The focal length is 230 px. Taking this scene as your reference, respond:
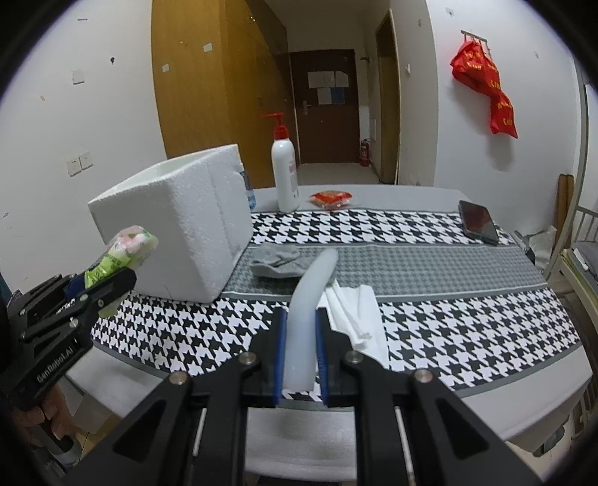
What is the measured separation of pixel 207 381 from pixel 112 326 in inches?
11.75

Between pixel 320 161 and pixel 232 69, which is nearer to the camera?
pixel 232 69

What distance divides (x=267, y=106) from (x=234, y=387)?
2.457 m

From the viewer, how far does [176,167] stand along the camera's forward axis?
32.5 centimetres

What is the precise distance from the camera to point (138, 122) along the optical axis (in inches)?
41.23

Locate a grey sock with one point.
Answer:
[275, 260]

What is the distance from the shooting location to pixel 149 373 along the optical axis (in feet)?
0.606

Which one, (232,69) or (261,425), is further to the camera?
(232,69)

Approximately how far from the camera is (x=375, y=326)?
0.216m

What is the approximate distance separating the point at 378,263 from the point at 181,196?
25.6 cm

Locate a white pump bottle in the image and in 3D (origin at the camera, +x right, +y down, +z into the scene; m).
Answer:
(284,176), at (-0.028, -0.147, 0.414)

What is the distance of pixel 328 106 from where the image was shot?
314.5 centimetres

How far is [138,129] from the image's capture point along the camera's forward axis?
42.15 inches

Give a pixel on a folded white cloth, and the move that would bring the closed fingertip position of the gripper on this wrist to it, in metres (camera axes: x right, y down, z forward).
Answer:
[355,310], offset (0.060, 0.025, 0.110)

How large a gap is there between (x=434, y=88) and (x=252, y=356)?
152.5cm

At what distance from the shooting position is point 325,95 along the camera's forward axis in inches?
119.55

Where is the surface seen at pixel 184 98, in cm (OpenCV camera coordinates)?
(-78.7, -106.5, 115.1)

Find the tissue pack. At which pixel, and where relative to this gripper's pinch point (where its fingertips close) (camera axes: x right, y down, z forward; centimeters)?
(127, 251), offset (-12.8, -3.9, 0.6)

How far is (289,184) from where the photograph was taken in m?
0.427

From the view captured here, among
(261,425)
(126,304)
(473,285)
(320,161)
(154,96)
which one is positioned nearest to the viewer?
(261,425)

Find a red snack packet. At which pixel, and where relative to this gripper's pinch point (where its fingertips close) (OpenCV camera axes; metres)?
(331,197), offset (0.063, -0.150, 0.317)

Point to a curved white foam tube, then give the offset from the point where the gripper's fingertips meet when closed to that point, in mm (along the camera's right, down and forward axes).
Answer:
(308, 299), offset (4, -11, 0)

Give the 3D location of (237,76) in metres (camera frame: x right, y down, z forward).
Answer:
(-0.443, -1.268, 1.222)
